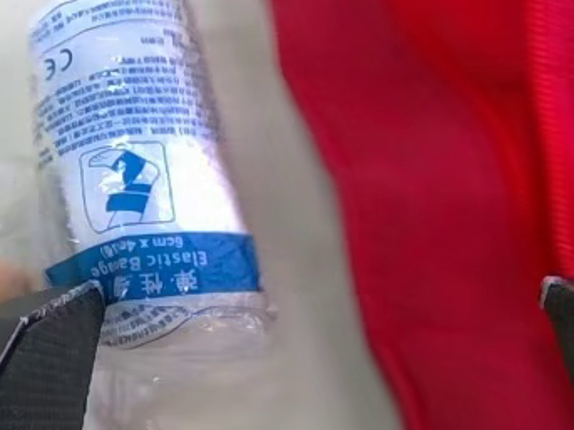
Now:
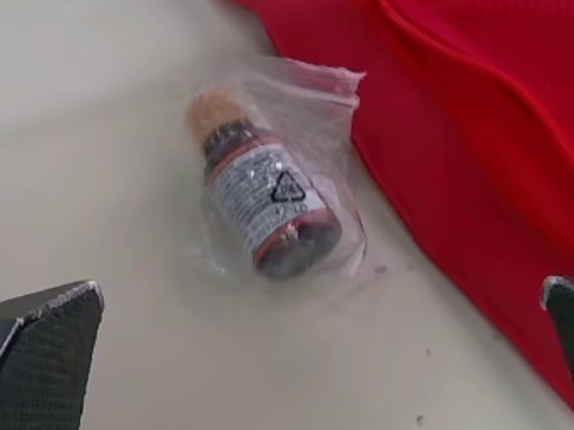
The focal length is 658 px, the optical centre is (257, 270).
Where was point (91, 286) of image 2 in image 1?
on the gripper
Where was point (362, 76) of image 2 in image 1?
moved
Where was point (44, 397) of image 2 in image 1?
on the gripper
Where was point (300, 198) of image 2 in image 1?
out of view
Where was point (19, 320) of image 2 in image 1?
on the gripper
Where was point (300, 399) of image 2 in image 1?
out of view
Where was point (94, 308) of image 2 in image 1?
on the gripper
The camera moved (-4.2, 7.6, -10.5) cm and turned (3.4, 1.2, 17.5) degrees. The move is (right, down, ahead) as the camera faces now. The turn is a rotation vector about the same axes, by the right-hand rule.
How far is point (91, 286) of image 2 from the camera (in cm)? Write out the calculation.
Match in image 1: it moves with the camera, so can't triangulate
Depth ≈ 9.8 cm
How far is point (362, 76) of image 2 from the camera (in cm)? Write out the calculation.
Match in image 1: it moved, so can't triangulate
Depth ≈ 22.1 cm
